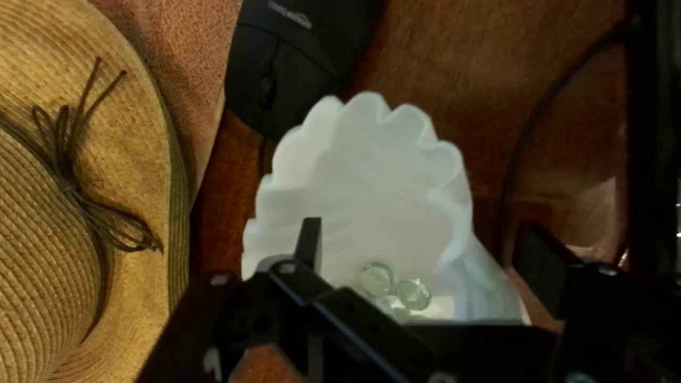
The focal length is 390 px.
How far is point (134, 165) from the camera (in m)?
0.219
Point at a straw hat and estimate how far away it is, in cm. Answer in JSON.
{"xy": [48, 234], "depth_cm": 19.2}
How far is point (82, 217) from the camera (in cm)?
21.2
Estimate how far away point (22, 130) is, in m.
0.195
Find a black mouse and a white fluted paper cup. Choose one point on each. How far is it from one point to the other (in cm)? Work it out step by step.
Black mouse: at (287, 64), depth ≈ 17.2 cm
White fluted paper cup: at (367, 175), depth ≈ 16.4 cm
Offset across the image ≈ 6.1 cm
Depth offset = 17.2 - 16.4 = 0.8 cm
Total distance = sqrt(offset across the image^2 + depth offset^2) = sqrt(6.1^2 + 0.8^2) = 6.2 cm
